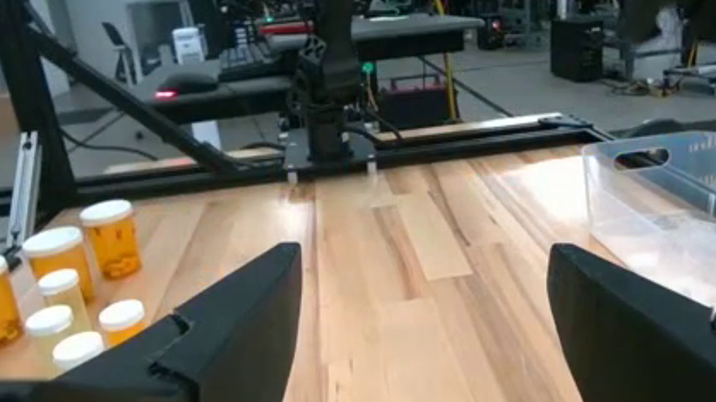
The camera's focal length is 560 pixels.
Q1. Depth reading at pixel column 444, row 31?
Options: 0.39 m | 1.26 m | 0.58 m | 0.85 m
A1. 1.26 m

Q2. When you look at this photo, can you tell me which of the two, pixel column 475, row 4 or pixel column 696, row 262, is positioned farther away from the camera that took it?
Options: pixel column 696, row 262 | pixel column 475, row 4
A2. pixel column 475, row 4

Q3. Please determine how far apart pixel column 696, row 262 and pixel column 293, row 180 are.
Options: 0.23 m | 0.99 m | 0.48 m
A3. 0.48 m

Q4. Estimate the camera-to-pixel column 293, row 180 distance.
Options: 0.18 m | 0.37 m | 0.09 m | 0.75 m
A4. 0.75 m

